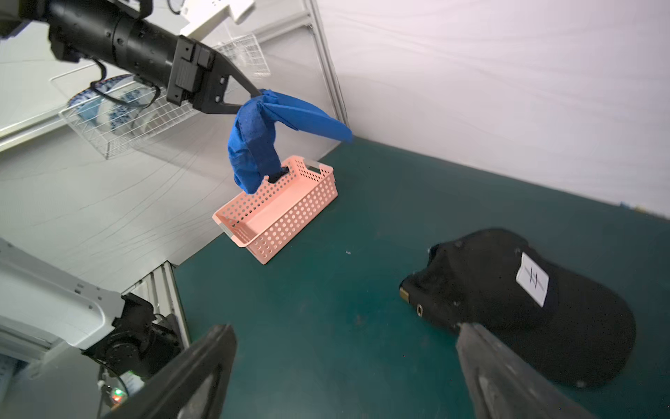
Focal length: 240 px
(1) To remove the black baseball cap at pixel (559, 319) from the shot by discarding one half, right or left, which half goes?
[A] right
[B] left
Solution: A
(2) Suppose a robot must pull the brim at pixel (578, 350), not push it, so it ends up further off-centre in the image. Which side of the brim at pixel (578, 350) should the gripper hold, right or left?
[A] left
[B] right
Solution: B
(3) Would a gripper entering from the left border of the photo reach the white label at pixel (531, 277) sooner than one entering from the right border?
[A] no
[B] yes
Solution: A
